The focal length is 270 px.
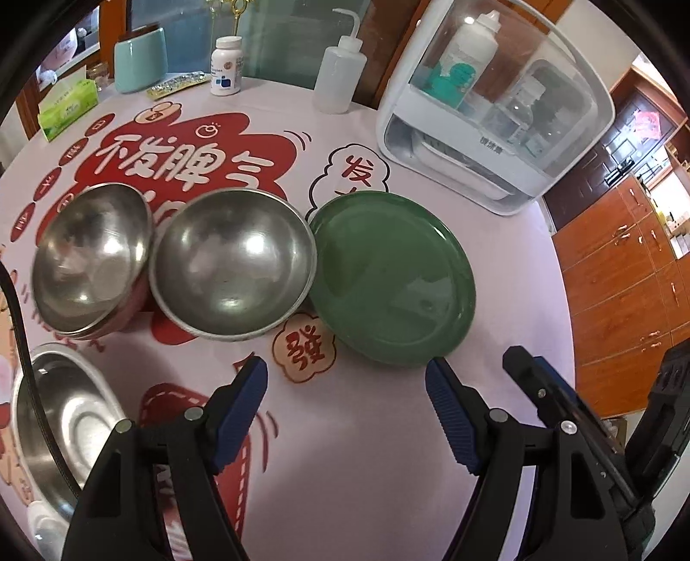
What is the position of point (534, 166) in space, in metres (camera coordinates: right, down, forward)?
(0.242, -0.159, 0.242)

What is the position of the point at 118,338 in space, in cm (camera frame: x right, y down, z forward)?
(-18.5, 3.8, 15.7)

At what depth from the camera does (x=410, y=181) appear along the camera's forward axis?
12.56 inches

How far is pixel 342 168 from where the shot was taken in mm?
293

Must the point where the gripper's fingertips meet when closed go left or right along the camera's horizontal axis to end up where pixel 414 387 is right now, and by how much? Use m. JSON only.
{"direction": "right", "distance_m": 0.062}

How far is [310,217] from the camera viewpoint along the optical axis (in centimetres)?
25.2

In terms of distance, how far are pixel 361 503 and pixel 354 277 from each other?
19.6 cm

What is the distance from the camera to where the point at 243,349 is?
18.9 cm

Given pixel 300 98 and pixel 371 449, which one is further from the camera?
pixel 300 98

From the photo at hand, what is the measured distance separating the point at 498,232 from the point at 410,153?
173 mm

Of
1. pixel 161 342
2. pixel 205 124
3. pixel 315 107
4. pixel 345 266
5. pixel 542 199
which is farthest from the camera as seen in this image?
pixel 542 199

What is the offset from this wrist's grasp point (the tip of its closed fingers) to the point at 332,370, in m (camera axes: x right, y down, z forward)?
(-0.008, 0.027, 0.071)

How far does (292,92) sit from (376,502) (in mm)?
551

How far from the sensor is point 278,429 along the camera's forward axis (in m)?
0.17

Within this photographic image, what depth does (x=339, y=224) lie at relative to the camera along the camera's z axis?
9.49 inches

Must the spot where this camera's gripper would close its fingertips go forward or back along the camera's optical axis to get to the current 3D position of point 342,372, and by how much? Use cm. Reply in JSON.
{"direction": "forward", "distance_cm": 7.3}

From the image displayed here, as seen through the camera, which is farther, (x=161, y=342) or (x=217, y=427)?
(x=161, y=342)

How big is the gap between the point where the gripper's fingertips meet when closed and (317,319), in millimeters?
88

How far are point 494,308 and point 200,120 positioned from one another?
455 millimetres

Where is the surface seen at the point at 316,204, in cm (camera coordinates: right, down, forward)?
(-2.7, -9.0, 26.1)

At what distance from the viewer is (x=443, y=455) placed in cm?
19.6

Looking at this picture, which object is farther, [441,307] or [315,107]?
[315,107]

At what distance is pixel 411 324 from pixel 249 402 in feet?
0.56

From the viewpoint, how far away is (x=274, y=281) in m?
0.18

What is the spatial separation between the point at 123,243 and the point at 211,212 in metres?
0.07

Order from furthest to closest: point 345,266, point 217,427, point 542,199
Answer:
point 542,199
point 345,266
point 217,427

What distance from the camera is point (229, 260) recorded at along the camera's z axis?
179mm
